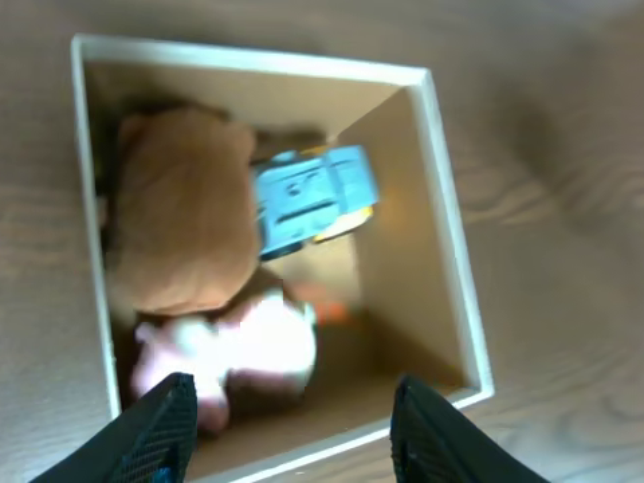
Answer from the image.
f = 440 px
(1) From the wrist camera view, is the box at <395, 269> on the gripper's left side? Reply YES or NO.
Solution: NO.
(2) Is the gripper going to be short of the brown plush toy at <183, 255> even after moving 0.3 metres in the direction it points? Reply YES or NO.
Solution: NO.
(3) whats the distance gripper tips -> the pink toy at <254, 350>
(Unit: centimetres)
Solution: 14.6 centimetres.
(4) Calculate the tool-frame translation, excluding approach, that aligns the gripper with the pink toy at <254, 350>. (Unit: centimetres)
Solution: Left 1.7 centimetres and down 8.6 centimetres.
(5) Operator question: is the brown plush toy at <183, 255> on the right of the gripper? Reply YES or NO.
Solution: NO.
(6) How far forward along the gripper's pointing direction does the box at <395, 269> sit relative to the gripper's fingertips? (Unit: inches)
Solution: 6.9 inches.
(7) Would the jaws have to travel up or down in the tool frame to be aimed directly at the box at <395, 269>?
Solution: Down.
